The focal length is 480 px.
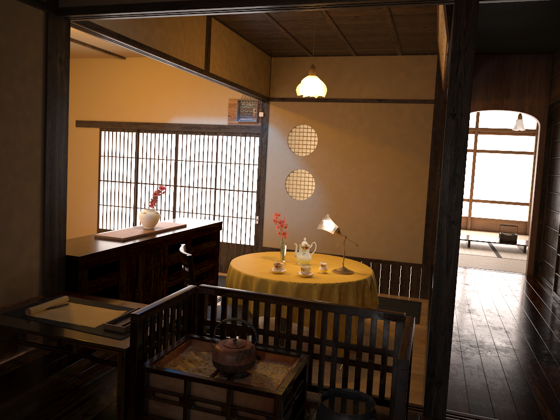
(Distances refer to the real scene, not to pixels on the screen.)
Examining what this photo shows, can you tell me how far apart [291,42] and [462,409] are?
4.44 metres

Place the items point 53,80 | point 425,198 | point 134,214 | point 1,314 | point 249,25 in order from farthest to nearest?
point 134,214 > point 425,198 > point 249,25 > point 53,80 > point 1,314

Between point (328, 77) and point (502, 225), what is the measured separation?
3.81m

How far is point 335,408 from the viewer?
6.78 ft

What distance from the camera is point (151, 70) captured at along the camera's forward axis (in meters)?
7.14

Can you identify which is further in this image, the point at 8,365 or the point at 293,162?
the point at 293,162

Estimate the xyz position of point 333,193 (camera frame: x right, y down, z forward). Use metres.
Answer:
(0.71, -0.03, 6.40)

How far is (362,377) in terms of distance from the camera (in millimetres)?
3780

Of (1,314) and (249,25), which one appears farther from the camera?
(249,25)

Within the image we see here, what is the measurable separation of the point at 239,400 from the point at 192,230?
2687mm

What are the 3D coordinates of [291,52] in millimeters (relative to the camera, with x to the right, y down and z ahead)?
(145, -1853, 6249)

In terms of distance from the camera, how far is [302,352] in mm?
2516

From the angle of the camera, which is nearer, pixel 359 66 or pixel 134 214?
pixel 359 66

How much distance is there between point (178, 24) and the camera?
4234 mm

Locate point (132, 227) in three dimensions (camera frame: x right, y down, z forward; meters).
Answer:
(-1.30, 0.28, 4.26)

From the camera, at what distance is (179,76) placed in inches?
276

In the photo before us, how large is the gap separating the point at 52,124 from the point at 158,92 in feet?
14.3

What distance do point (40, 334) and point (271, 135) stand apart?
15.4 feet

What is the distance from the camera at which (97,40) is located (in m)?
6.22

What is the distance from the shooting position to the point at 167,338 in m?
2.41

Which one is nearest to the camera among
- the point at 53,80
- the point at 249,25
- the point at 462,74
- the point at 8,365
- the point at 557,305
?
the point at 462,74

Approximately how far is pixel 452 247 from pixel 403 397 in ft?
2.59

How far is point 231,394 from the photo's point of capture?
1953 millimetres
